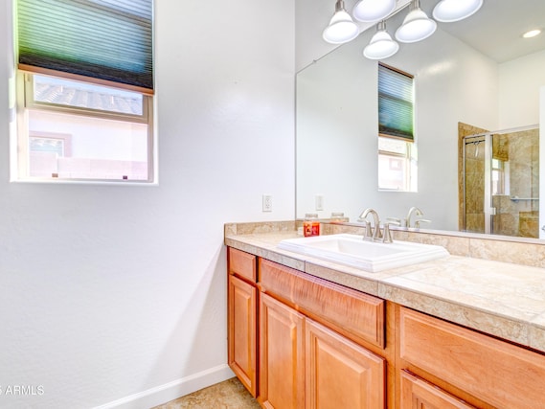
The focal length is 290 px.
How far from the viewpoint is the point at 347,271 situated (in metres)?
0.94

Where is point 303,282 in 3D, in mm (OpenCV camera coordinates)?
(124, 309, 1133)

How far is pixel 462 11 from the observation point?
4.00 feet

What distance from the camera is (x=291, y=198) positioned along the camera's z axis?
2.11 metres

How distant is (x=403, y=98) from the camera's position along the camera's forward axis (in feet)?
4.93

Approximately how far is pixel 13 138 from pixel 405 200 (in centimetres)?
192

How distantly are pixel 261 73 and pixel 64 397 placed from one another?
2.14 metres

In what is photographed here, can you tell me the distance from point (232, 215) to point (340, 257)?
0.96 metres

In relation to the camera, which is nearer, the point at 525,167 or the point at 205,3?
the point at 525,167

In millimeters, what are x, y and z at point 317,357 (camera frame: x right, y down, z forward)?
(171, 576, 1068)

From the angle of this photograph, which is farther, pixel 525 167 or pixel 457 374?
pixel 525 167

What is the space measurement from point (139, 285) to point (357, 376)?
1213 mm

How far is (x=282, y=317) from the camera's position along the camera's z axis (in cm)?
127

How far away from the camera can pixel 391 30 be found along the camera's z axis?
60.6 inches

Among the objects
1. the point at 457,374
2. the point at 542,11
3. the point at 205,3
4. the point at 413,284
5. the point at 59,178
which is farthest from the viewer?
the point at 205,3

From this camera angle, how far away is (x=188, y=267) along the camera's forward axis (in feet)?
5.64

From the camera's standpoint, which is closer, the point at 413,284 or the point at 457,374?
the point at 457,374

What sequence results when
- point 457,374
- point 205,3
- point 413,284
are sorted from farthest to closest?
point 205,3
point 413,284
point 457,374

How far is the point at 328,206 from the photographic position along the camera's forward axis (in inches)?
77.1

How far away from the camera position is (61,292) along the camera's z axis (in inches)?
55.5

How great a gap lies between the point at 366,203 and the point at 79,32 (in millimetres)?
1759

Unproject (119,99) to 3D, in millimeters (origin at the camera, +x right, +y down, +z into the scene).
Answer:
(-852, -588, 1621)

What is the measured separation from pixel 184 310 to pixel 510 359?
155 centimetres
